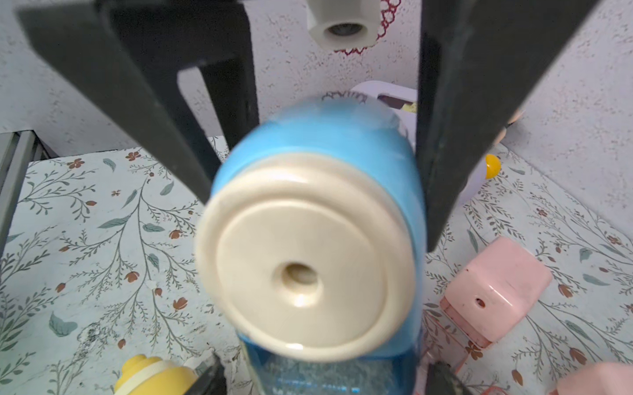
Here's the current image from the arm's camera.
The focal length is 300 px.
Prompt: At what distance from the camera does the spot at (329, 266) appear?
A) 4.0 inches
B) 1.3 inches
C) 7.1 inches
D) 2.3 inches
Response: D

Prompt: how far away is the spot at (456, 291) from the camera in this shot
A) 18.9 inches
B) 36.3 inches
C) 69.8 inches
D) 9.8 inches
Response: D

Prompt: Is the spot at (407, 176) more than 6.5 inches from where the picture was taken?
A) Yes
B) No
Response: B

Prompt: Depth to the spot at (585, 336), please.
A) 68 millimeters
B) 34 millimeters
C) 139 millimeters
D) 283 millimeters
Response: D

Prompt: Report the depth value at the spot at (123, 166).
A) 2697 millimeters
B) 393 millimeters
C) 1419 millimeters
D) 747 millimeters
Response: B

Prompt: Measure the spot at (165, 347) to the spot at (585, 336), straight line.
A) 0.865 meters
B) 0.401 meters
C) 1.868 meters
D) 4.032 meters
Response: B

